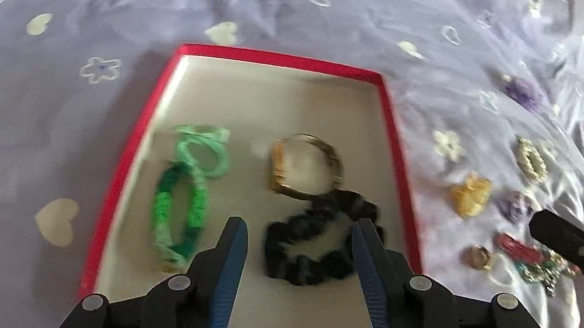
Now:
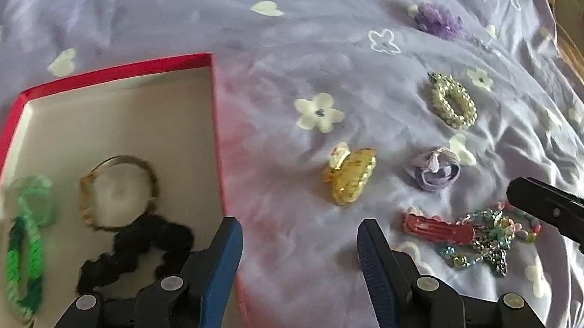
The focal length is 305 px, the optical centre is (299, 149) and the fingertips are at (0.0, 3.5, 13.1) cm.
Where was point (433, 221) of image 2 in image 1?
[517, 243]
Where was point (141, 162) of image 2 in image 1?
[325, 145]
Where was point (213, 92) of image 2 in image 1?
[390, 108]
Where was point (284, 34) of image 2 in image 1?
[425, 75]
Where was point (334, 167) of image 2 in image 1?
[467, 186]
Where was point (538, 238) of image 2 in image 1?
[576, 277]
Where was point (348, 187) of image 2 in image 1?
[473, 203]
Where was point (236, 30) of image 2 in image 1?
[388, 59]
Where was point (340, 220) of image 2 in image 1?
[462, 227]
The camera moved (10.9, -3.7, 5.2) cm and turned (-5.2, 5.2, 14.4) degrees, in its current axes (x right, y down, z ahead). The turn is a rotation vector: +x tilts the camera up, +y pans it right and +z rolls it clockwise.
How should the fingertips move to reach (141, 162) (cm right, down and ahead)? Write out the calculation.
Match in image 1: (325, 145)
Lens distortion: too large to triangulate
Estimated depth ≈ 19.9 cm
Right of the camera ≈ -11.4 cm
Down from the camera ≈ 0.9 cm
Offset = (right, down, depth) - fingertips = (-11.4, 0.9, 19.9) - (0.0, 3.5, 13.1) = (-11.4, -2.6, 6.8) cm
Would the fingertips close on that exact spot? no
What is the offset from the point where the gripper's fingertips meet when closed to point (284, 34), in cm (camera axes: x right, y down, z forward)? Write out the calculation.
Match in image 1: (425, 75)
Lens distortion: too large to triangulate
Estimated depth ≈ 30.2 cm
Right of the camera ≈ -1.5 cm
Down from the camera ≈ -12.1 cm
Offset = (right, down, depth) - fingertips = (-1.5, -12.1, 30.2) - (0.0, 3.5, 13.1) = (-1.5, -15.6, 17.1) cm
Would the fingertips close on that exact spot? no
